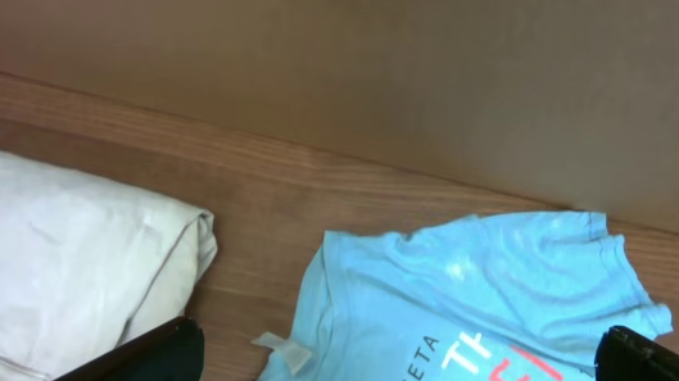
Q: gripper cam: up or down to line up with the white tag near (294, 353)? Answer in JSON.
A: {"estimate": "down"}
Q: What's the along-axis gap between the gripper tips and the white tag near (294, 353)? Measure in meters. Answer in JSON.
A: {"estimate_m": 0.200}
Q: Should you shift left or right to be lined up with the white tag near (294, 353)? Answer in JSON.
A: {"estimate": "left"}
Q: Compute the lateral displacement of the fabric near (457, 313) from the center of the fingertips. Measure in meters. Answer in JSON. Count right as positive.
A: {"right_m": 0.053}
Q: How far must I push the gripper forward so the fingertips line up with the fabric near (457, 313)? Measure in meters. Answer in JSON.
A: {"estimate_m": 0.244}
